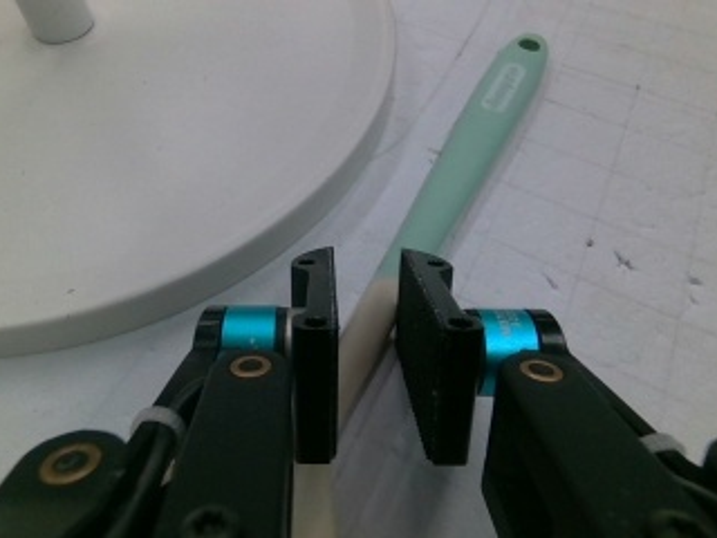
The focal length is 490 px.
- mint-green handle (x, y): 471,158
